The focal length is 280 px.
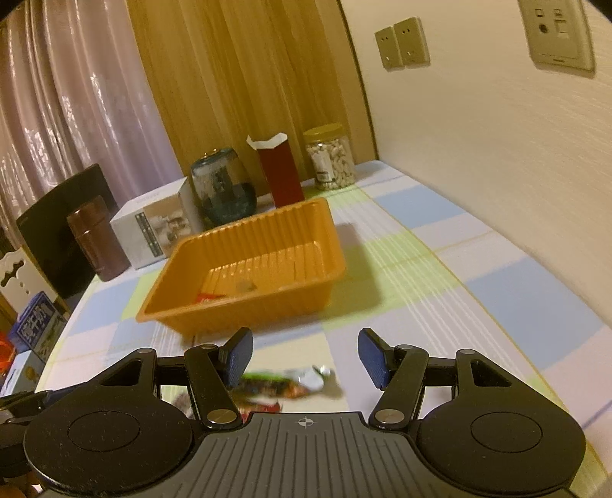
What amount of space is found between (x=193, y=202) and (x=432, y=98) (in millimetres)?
534

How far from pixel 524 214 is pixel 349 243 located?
26.8 centimetres

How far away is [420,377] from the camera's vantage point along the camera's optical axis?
7.3 cm

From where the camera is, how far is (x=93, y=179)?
0.81 meters

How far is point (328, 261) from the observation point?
38.8 cm

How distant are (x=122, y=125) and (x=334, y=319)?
1.57 metres

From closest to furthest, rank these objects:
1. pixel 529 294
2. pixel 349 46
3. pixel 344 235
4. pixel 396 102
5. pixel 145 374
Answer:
pixel 145 374 < pixel 529 294 < pixel 344 235 < pixel 396 102 < pixel 349 46

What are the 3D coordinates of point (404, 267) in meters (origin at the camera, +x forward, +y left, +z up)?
(0.360, -0.129, -0.004)

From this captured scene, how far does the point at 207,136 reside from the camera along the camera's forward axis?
0.62 meters

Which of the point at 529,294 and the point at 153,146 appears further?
the point at 153,146

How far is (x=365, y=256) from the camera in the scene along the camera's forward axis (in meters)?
0.40

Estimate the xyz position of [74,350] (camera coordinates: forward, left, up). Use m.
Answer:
(0.397, 0.441, -0.163)

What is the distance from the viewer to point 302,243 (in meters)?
0.47

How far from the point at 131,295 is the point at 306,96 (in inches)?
23.50

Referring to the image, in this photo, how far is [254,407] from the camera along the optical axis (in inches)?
9.63

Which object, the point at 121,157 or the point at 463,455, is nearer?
the point at 463,455

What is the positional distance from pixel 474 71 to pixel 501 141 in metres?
0.10

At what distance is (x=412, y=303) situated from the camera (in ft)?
1.01

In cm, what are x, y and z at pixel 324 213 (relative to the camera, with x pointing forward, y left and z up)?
(40.2, -2.8, 7.3)

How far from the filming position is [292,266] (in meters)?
0.43

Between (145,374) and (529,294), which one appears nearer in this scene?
(145,374)

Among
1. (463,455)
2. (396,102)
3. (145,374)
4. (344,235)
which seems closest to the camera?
(463,455)

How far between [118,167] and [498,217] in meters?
1.70
